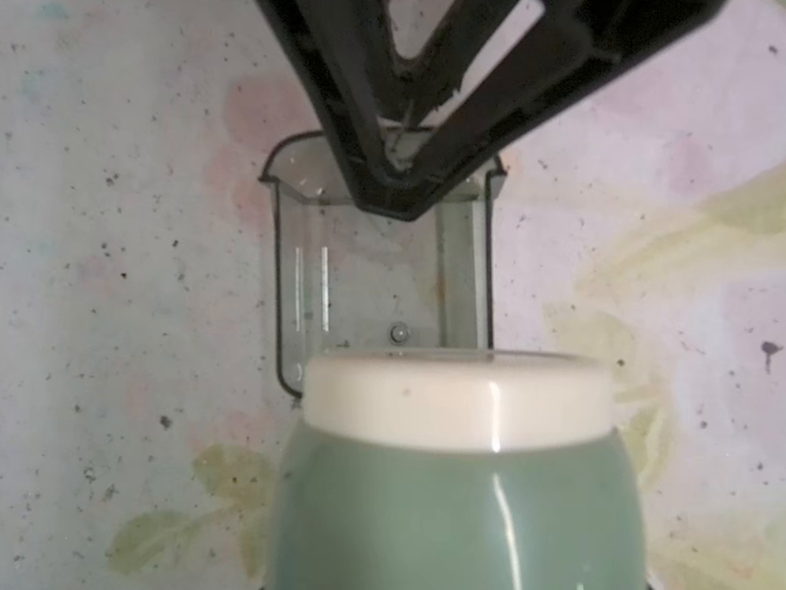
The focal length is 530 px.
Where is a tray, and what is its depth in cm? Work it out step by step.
Pixel: (303, 277)
Endpoints: (272, 266), (493, 251)
Span in pixels = √((493 - 272)² + (266 - 251)²) = 222 px
True span ≈ 6.3 cm
Depth = focal length × true span / span in pixels = 530 × 6.3 / 222 = 15.0 cm
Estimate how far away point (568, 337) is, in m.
0.15
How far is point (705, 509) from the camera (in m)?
0.14
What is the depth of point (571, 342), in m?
0.15
